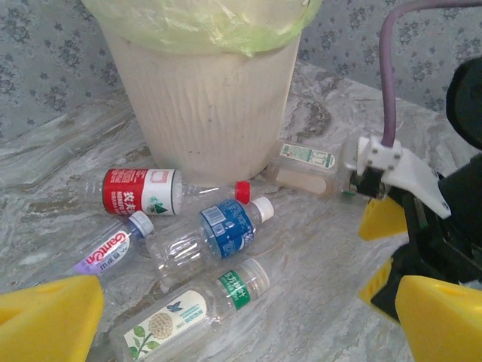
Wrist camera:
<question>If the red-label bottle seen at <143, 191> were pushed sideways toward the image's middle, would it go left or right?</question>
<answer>right</answer>
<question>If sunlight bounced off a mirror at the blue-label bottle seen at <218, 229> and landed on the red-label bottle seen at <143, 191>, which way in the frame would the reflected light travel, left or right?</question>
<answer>left</answer>
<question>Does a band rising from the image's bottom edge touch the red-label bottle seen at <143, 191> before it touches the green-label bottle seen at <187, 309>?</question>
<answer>no</answer>
